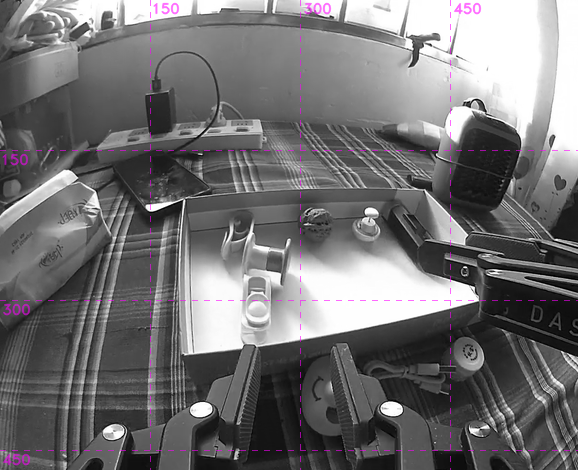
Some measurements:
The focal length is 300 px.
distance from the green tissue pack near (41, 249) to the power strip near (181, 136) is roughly two hundred sixty-five millimetres
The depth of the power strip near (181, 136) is three hundred ninety-two millimetres.
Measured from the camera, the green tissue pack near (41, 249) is one hundred seventy-seven millimetres away.
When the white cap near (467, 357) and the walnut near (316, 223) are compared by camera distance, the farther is the walnut.
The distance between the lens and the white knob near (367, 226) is two hundred fifty-five millimetres.
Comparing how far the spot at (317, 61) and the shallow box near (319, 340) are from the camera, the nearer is the shallow box near (319, 340).
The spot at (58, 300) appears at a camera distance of one hundred eighty-two millimetres.
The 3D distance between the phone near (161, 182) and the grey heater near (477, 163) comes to three hundred seventy-six millimetres.
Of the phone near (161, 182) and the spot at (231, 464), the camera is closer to the spot at (231, 464).
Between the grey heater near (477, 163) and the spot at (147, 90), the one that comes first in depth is the grey heater near (477, 163).
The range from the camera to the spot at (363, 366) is one hundred fifty-eight millimetres.
